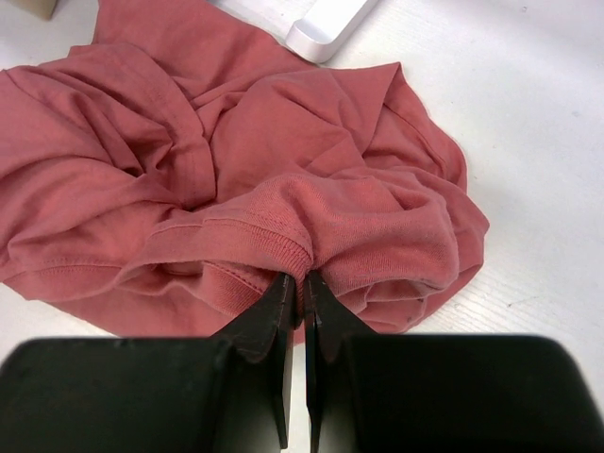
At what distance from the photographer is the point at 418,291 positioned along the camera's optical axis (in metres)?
0.189

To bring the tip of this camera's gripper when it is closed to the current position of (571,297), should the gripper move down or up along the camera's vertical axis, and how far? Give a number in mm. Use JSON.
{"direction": "down", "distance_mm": 29}

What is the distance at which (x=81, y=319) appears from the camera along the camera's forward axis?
0.852ft

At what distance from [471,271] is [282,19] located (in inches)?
8.96

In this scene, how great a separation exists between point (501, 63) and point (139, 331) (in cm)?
32.0

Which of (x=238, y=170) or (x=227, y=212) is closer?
(x=227, y=212)

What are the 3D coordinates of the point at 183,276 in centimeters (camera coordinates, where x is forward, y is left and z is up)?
(20.4, 6.3, -2.8)

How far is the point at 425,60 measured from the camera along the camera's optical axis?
0.271 metres

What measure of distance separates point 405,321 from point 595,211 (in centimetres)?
15.8

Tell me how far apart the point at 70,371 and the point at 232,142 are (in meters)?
0.217

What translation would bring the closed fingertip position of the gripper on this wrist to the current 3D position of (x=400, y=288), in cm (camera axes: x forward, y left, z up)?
(3.8, -5.1, -1.1)

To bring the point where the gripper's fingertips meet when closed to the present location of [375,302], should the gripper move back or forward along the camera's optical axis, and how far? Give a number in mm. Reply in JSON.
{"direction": "forward", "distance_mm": 58}

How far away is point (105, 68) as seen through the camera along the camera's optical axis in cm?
24.7

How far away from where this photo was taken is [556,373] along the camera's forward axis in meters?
0.031

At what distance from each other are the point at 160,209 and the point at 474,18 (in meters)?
0.260

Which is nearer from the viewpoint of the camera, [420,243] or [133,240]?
[420,243]

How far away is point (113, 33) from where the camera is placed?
0.267m

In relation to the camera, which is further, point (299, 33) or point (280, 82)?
point (299, 33)

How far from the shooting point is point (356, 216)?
15.3 cm

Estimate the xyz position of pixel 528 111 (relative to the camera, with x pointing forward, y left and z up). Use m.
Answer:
(0.262, -0.164, 0.081)

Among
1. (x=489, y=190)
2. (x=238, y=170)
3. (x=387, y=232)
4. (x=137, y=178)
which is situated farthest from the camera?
(x=489, y=190)

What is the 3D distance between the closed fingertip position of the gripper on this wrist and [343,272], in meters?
0.018

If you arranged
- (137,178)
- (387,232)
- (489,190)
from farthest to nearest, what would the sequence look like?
(489,190) > (137,178) > (387,232)

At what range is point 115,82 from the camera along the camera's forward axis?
0.245 metres

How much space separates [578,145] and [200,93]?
26.7cm

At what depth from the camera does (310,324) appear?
10.3cm

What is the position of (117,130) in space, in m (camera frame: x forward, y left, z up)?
(0.234, 0.115, 0.060)
